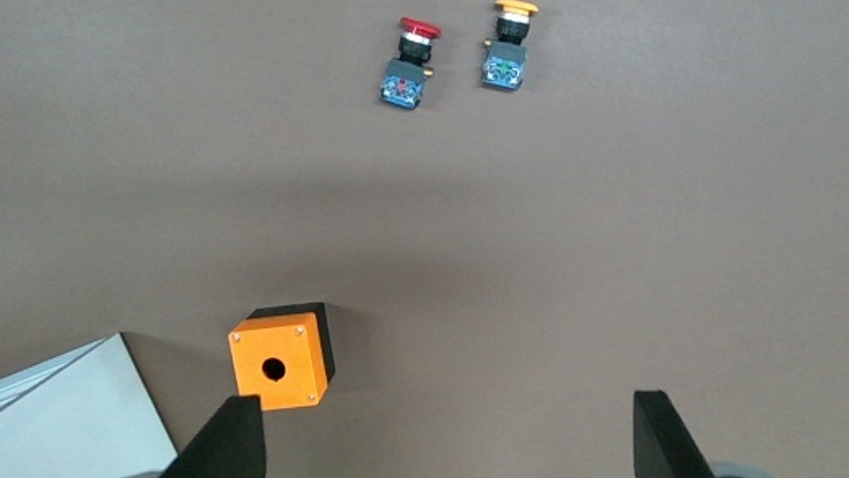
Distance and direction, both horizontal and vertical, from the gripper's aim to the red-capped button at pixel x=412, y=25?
About 5.4 centimeters to the left and 14.6 centimeters up.
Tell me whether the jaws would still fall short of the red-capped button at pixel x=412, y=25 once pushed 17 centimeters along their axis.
yes
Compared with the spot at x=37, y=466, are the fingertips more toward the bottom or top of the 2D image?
The fingertips are closer to the top edge than the spot at x=37, y=466.
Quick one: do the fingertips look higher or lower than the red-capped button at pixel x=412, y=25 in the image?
In the image, the fingertips appear lower than the red-capped button at pixel x=412, y=25.
